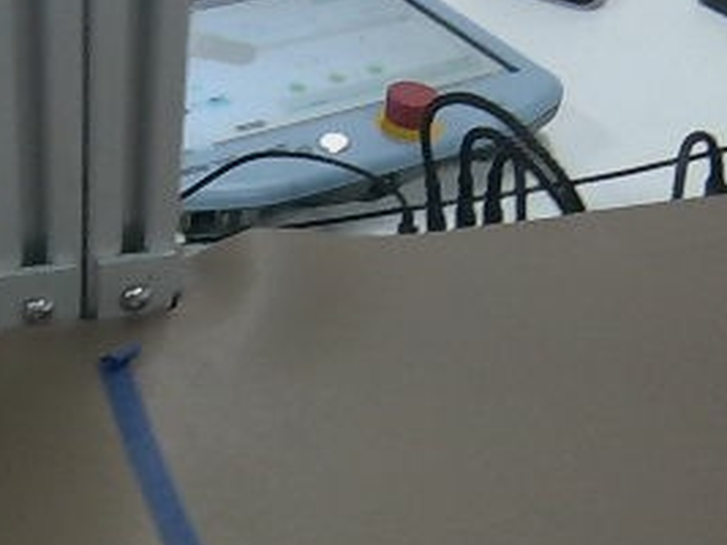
1. Which is further off, the spot at x=676, y=388 or the spot at x=616, y=134?
The spot at x=616, y=134 lies farther out.
2. Which is further off, the spot at x=181, y=134 or the spot at x=701, y=279?
The spot at x=701, y=279 lies farther out.
3. Can you tell how far the spot at x=287, y=279 is from the camera, in cm?
Estimated at 41.8 cm.
4. What's the depth of the spot at x=121, y=301 in this frame, in cm?
The depth is 38.9 cm.
5. Work out how far the spot at x=701, y=279 is from the spot at x=121, y=301. [cm]
Roughly 20.3 cm.
6. Work out how far the spot at x=178, y=156 is from the camera's viewpoint. [cm]
Looks like 37.4 cm.
7. How far is it from the spot at x=181, y=134 over to the spot at x=616, y=134, in cm?
Somewhere around 38.3 cm.
